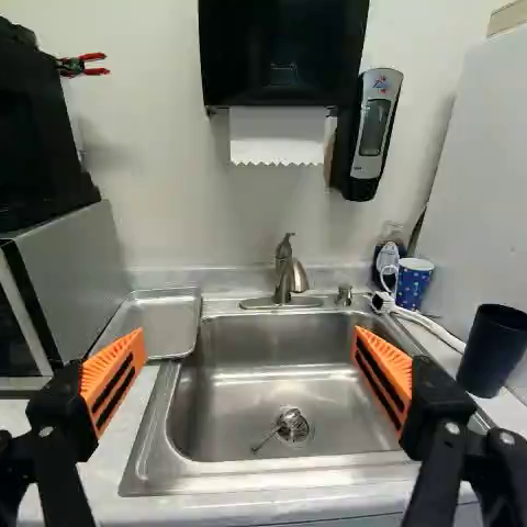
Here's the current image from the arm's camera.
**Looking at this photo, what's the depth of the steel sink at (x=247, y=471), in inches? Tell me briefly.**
In this image, the depth of the steel sink at (x=247, y=471) is roughly 15.6 in.

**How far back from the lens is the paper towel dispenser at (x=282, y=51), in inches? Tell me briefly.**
The distance from the camera to the paper towel dispenser at (x=282, y=51) is 17.8 in.

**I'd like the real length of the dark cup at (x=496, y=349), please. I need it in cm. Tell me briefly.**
In real life, the dark cup at (x=496, y=349) is about 18.2 cm long.

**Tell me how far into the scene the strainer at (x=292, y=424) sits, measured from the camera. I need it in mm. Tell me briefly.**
The z-distance from the camera to the strainer at (x=292, y=424) is 691 mm.

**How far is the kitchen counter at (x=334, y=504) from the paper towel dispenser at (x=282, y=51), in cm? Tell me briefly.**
Straight-line distance, the kitchen counter at (x=334, y=504) to the paper towel dispenser at (x=282, y=51): 72.1 cm.

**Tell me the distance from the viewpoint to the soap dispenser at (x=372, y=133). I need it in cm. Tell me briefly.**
From the lens, the soap dispenser at (x=372, y=133) is about 63.7 cm away.

